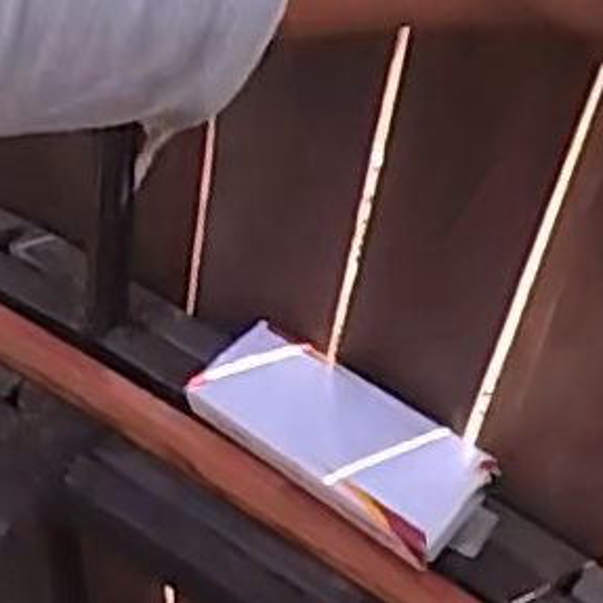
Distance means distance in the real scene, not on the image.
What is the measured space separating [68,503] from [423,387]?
17.4 centimetres

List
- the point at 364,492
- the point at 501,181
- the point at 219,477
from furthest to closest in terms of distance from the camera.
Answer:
the point at 219,477 > the point at 364,492 > the point at 501,181

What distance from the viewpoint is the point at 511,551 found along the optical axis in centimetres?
52.7

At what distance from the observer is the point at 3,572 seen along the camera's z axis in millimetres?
749

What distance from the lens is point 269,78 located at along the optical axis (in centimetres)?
50.4

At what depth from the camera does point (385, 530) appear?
1.693ft

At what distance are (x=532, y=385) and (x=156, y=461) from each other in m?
0.189

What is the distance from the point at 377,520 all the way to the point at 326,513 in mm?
30

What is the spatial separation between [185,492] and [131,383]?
0.057 m

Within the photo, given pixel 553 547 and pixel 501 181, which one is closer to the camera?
pixel 501 181

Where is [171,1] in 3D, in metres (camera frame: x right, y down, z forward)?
(-0.027, -0.062, 0.261)

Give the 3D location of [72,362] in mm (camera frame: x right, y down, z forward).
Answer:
(-108, 29, 590)

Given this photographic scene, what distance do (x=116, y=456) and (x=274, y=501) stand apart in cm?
8.8

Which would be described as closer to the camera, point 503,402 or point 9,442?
point 503,402

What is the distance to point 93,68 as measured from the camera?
0.266 metres

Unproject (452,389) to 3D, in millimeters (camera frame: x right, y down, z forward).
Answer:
(64, 37, 526)

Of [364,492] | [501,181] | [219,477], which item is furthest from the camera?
[219,477]

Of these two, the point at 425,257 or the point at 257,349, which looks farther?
the point at 257,349

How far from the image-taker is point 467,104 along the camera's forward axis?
44.8 centimetres

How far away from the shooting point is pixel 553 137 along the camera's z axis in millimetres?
440

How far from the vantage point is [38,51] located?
0.252 meters

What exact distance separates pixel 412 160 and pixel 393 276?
2.27 inches

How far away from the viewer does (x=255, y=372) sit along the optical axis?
1.795 feet
